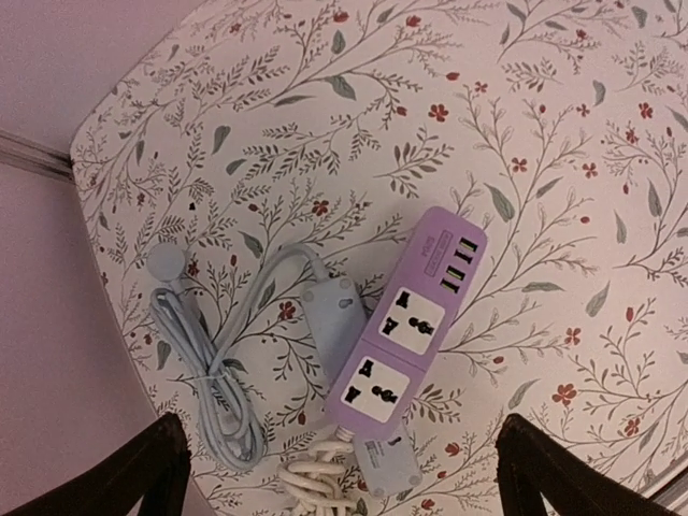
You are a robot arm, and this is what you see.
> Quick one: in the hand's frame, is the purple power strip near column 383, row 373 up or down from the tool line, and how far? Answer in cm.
down 7.5 cm
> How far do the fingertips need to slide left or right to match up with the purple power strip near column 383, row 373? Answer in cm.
right 2.6 cm
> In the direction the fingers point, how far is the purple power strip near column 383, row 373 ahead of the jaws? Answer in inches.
4.2 in
